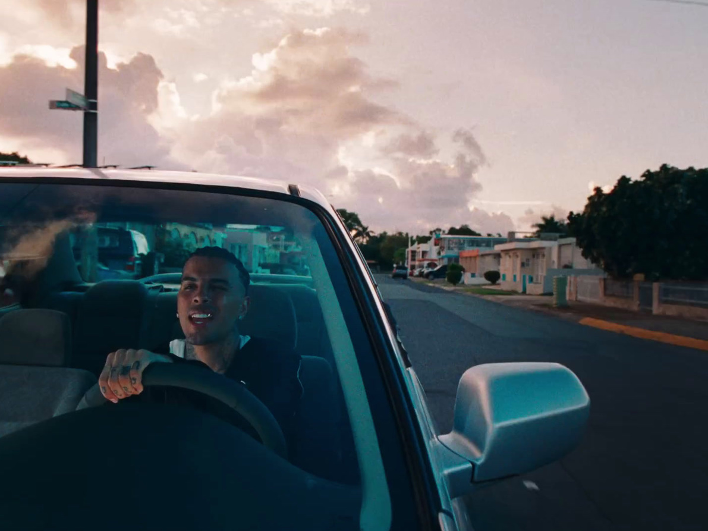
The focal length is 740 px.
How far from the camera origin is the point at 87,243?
1795 millimetres

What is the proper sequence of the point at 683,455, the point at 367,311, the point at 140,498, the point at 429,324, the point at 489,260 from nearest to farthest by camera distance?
the point at 140,498, the point at 367,311, the point at 683,455, the point at 429,324, the point at 489,260

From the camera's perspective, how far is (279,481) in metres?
1.28

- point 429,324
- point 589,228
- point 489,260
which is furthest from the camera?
point 489,260

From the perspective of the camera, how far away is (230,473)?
1.25 m

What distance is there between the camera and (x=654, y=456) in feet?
17.5

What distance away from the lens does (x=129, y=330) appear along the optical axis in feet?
5.48

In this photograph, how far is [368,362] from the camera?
147cm

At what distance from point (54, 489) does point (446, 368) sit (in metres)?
8.56

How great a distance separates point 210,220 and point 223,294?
0.19m

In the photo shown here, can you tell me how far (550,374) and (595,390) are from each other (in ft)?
22.3

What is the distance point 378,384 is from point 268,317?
0.35m

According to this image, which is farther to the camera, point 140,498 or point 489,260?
point 489,260

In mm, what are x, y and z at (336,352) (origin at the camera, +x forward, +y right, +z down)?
(1553, -38, 183)

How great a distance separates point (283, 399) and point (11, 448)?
498 mm

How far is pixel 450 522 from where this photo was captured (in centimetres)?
125

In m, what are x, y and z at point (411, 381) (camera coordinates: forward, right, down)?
(1.55, 0.12, 0.24)

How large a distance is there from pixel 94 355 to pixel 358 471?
596mm

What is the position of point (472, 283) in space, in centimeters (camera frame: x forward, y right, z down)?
(5973, 964, 150)

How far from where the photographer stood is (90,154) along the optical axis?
9156 mm

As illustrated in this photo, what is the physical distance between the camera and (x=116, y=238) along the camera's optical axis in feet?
5.80

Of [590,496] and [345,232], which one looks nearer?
[345,232]

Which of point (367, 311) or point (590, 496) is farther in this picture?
point (590, 496)
